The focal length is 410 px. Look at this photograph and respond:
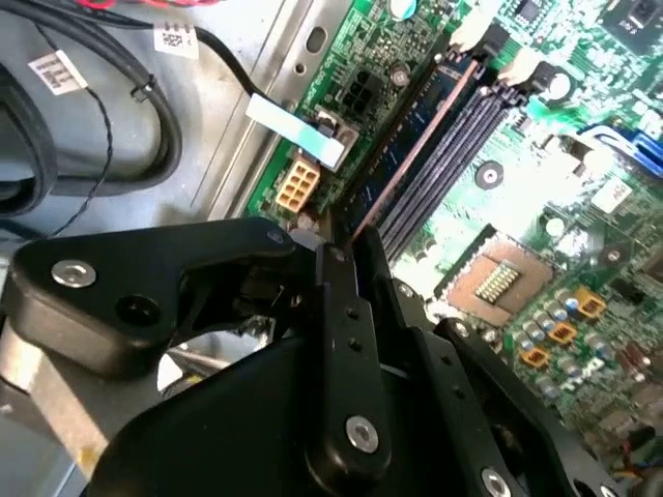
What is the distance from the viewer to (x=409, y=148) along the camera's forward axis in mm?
126

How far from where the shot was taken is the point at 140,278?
0.239 ft

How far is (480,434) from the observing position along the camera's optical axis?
7.2cm

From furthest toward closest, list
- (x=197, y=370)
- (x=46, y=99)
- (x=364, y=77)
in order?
(x=197, y=370) > (x=46, y=99) > (x=364, y=77)

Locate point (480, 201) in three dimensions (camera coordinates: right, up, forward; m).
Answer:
(0.063, 0.020, 0.172)

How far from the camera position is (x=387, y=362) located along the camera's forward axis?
0.099 metres

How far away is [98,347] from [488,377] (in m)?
0.085

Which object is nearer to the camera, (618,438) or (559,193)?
(559,193)

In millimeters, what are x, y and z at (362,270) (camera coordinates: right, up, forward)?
(10, -7, 129)

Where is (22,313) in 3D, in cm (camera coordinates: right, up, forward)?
(-4.7, -1.0, 6.2)

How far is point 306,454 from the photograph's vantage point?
63 mm

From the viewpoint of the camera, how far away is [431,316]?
0.198 m

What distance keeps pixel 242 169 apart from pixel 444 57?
9.0 cm

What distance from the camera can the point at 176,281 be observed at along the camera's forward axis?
0.077 m

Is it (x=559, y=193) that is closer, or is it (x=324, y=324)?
(x=324, y=324)

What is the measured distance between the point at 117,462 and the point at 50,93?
162mm

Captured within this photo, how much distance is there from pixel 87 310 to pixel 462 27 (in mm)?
129

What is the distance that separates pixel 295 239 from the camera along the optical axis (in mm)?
127

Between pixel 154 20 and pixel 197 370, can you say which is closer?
pixel 154 20

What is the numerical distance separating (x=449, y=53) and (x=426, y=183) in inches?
1.89

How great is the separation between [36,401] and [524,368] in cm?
22.0

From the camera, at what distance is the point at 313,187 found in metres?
0.156

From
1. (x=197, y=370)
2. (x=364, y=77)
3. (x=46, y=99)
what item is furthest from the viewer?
(x=197, y=370)
